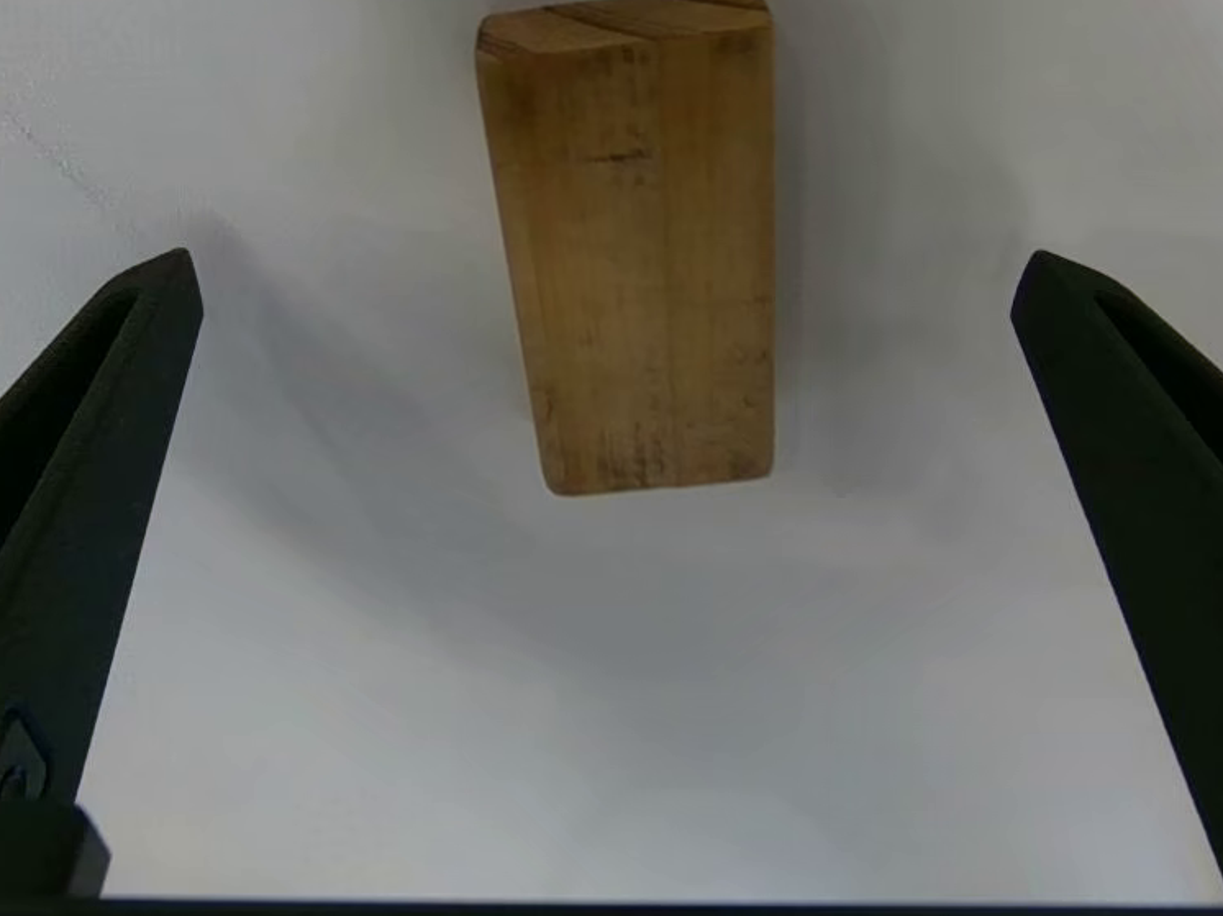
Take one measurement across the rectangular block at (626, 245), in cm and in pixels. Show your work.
True size ≈ 2.9 cm
Opposite edges: (507, 260), (775, 227)
Apparent size = √((775 − 507)² + (260 − 227)²) = 270 px
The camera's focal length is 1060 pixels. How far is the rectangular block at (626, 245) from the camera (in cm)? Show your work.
Distance = focal length × true size / apparent size = 1060 × 2.9 / 270 = 11.4 cm
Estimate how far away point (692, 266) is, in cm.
11.4
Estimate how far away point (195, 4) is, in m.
0.121
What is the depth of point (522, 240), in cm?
11.3
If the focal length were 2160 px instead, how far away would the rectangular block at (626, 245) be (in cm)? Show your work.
Distance = focal length × true size / apparent size = 2160 × 2.9 / 270 = 23.2 cm
